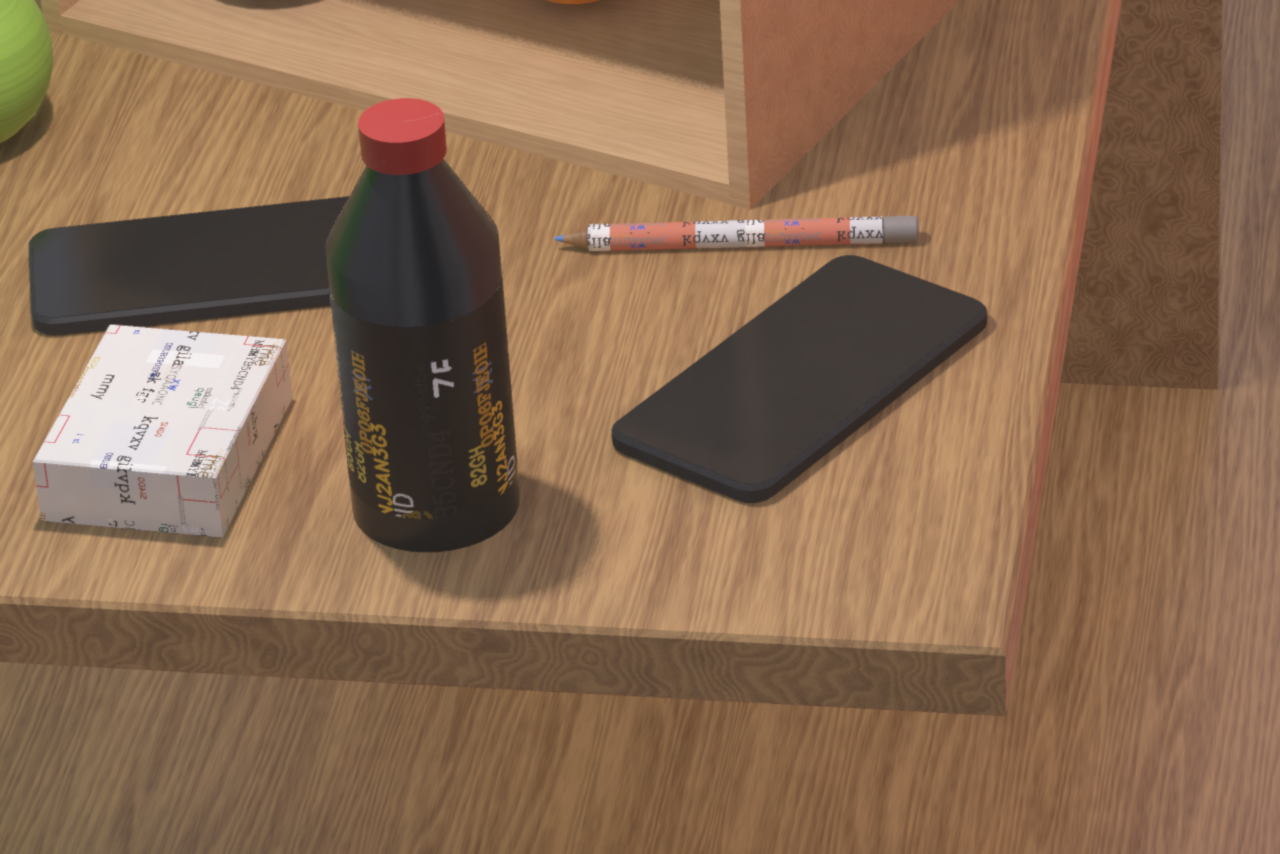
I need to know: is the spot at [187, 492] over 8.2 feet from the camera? Nope
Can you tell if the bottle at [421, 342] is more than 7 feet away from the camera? Nope
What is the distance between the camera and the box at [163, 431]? Roughly 6.2 feet
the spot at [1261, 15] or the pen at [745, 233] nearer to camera The pen at [745, 233]
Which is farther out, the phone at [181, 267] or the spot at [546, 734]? The spot at [546, 734]
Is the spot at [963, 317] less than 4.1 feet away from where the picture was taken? Nope
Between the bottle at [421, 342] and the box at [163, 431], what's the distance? Roughly 0.4 feet
